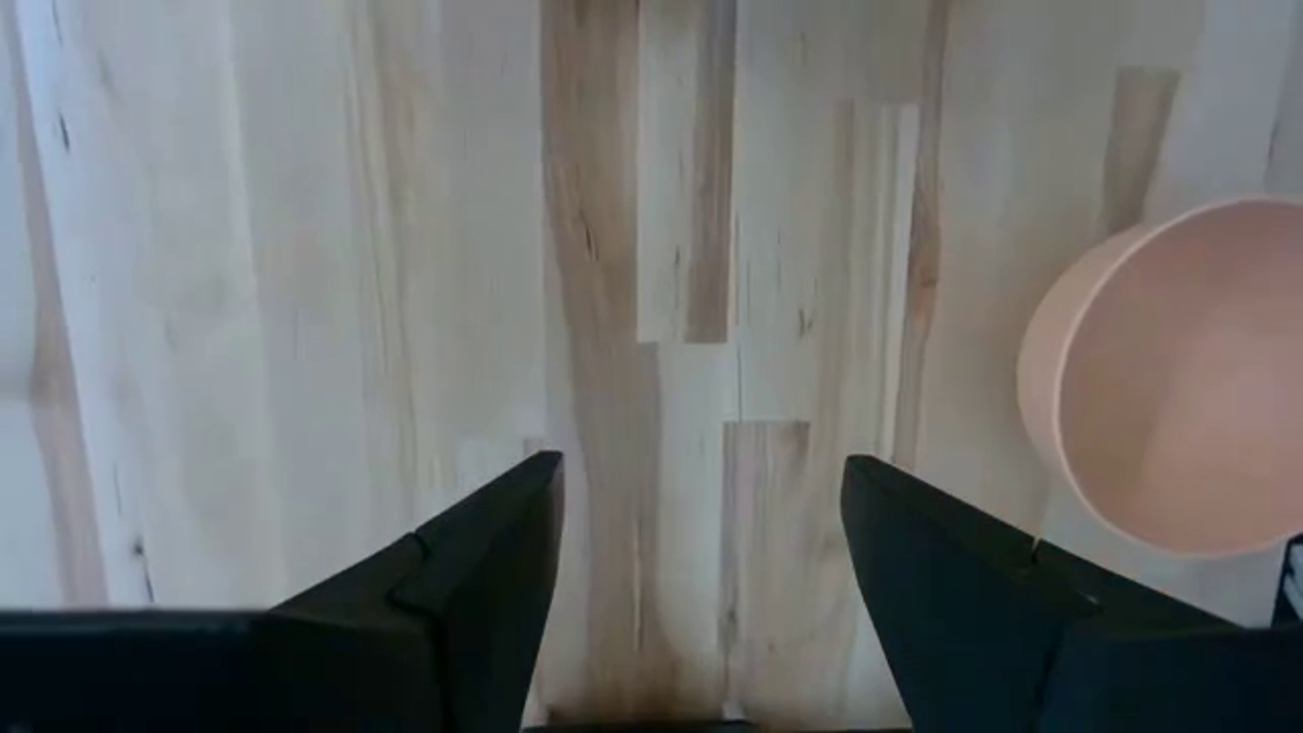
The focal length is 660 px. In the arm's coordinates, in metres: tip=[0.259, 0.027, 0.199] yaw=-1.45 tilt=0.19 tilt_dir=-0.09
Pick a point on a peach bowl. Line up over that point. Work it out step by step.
Peach bowl: at (1177, 377)
Where the gripper would land: (661, 339)
Offset right in the image ≈ 0.271 m
Offset up in the image ≈ -0.021 m
Image right, in the arm's axes = (cos(yaw), sin(yaw)) = (cos(-1.45), sin(-1.45)) = (0.121, -0.993)
Image up, in the arm's axes = (-sin(yaw), cos(yaw)) = (0.993, 0.121)
Move = offset right · image right + offset up · image up = 0.271 · (0.121, -0.993) + (-0.021) · (0.993, 0.121) = (0.012, -0.272) m
Target = tip + move = (0.259, 0.027) + (0.012, -0.272) = (0.271, -0.245) m
Length of the move = √(0.012² + (-0.272)²) = 0.272 m
Lined up already (within 0.02 m)? 0.272 ≥ 0.02, so no
